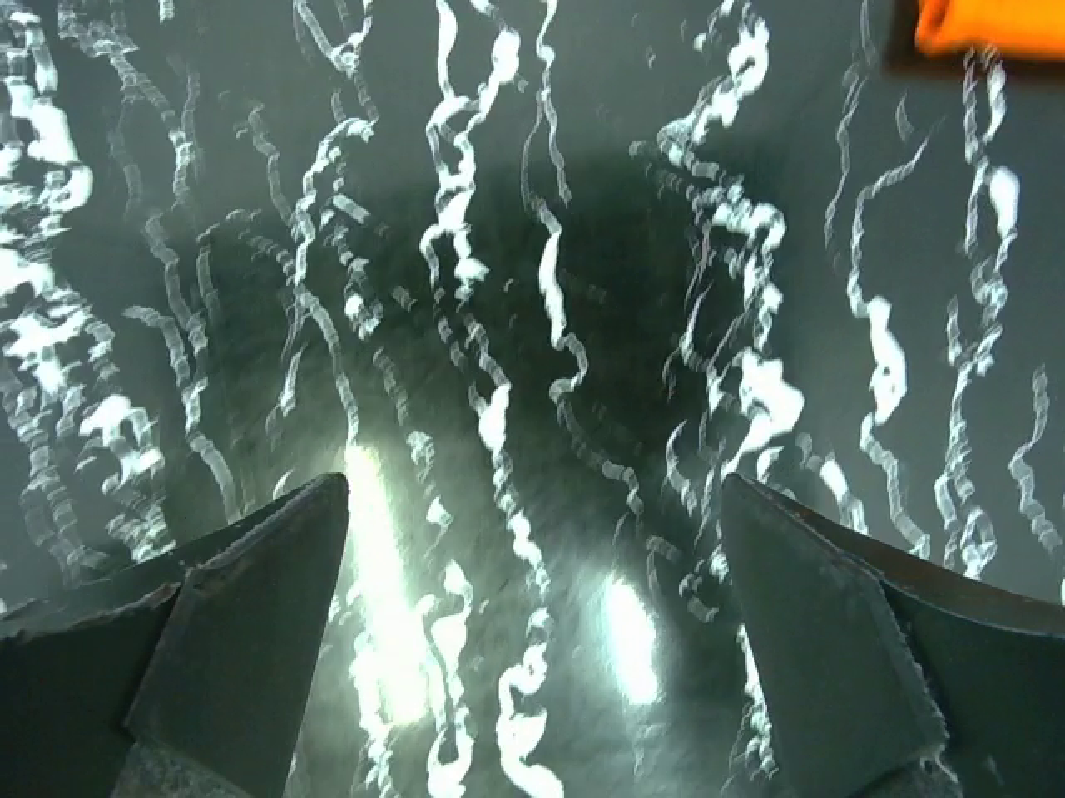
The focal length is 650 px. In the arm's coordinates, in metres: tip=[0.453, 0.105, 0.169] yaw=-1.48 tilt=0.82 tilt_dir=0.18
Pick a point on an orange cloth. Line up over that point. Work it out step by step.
Orange cloth: at (1025, 29)
Spot straight below the gripper: (566, 430)
Error right in the picture ≈ 0.180 m
Error up in the picture ≈ 0.158 m
Picture right, in the arm's axes = (cos(yaw), sin(yaw)) = (cos(-1.48), sin(-1.48)) = (0.091, -0.996)
Picture up, in the arm's axes = (-sin(yaw), cos(yaw)) = (0.996, 0.091)
Move = error right * picture right + error up * picture up = 0.180 * (0.091, -0.996) + 0.158 * (0.996, 0.091) = (0.174, -0.165) m
Target = tip + move = (0.453, 0.105) + (0.174, -0.165) = (0.627, -0.060) m
Distance to move = sqrt(0.174^2 + (-0.165)^2) = 0.240 m
Lined up before moving (within 0.02 m)? 0.240 >= 0.02, so no
